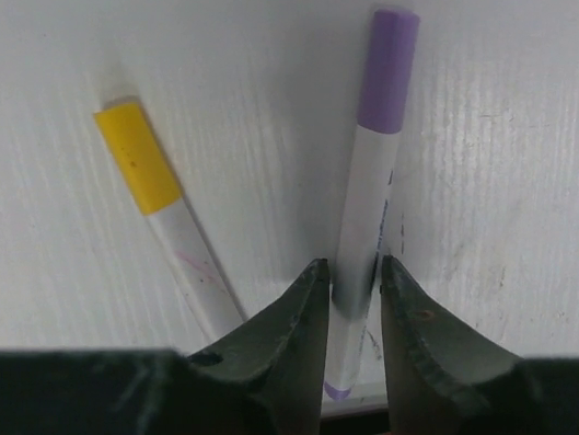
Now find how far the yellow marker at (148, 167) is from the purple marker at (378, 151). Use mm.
about 65mm

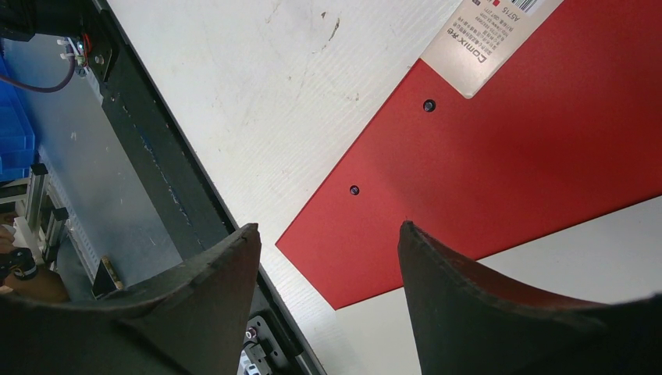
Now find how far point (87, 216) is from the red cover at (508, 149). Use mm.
about 785mm

